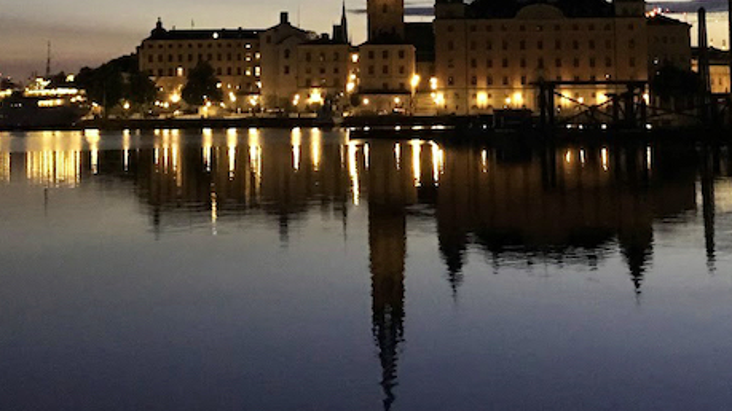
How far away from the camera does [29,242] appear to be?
2187cm

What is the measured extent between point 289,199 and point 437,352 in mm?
19558

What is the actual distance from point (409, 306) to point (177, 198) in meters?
18.9

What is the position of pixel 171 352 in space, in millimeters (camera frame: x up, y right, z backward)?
(-1575, -2091, -11742)

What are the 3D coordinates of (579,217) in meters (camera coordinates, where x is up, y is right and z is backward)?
(-0.26, 4.85, -24.19)

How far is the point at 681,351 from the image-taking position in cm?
1126

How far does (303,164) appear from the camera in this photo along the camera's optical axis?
5027 centimetres

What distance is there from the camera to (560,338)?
1195 cm

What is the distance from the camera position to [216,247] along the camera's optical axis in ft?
67.1

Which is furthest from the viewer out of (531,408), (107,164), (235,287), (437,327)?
(107,164)

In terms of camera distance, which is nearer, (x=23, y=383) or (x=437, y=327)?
(x=23, y=383)

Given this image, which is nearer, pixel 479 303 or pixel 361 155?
pixel 479 303

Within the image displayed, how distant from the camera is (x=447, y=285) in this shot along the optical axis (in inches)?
607

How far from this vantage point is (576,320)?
12.8 meters

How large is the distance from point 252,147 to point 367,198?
46.5m

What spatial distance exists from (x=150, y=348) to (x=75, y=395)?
1.95m

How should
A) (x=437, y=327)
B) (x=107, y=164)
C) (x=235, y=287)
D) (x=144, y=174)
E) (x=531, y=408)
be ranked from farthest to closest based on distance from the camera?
(x=107, y=164) → (x=144, y=174) → (x=235, y=287) → (x=437, y=327) → (x=531, y=408)

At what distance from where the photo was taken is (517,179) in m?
37.6

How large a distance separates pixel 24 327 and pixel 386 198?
18.0 m

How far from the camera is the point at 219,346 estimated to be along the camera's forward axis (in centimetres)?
1198

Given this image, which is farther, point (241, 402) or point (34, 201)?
point (34, 201)

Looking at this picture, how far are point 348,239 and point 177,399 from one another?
11.5 meters

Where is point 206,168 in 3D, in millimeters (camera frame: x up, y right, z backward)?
(1719, -7191, -48451)
